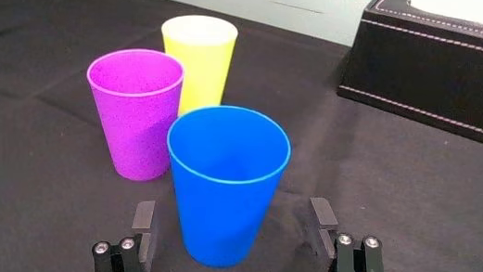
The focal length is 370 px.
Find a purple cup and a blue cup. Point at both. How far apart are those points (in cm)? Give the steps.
Purple cup: pixel (136, 114), depth ≈ 22.9 cm
Blue cup: pixel (229, 183), depth ≈ 16.1 cm
Offset across the image ≈ 6.3 cm
Depth offset = 22.9 − 16.1 = 6.8 cm
Distance = √(offset across the image² + depth offset²) = √(6.3² + 6.8²) = 9.3 cm
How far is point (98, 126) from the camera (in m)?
0.322
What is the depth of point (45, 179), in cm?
26.7
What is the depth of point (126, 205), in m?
0.253
